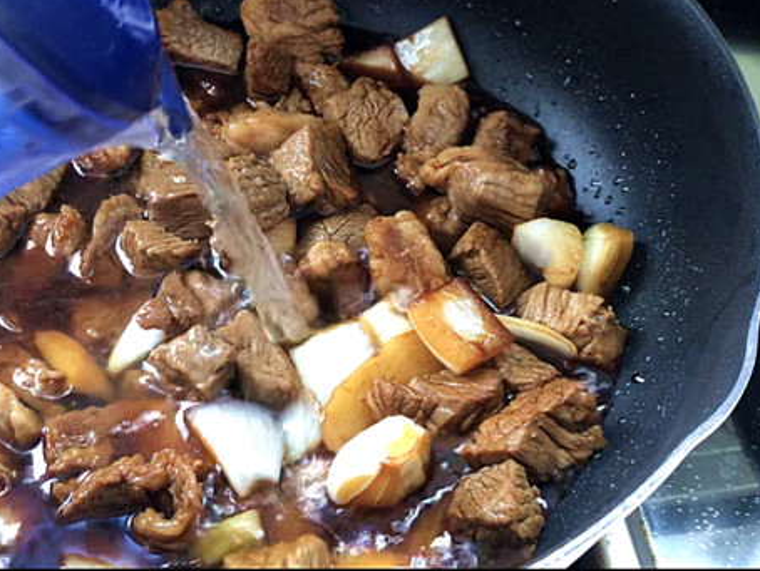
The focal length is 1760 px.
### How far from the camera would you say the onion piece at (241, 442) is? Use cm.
It's about 45.6 cm away.

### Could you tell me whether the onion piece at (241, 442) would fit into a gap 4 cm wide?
Yep

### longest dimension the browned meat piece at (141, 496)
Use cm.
It comes to about 3.8 cm.

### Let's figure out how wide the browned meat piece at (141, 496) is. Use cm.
It's about 2.1 cm across.

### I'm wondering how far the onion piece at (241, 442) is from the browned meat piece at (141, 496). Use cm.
Roughly 3.0 cm.

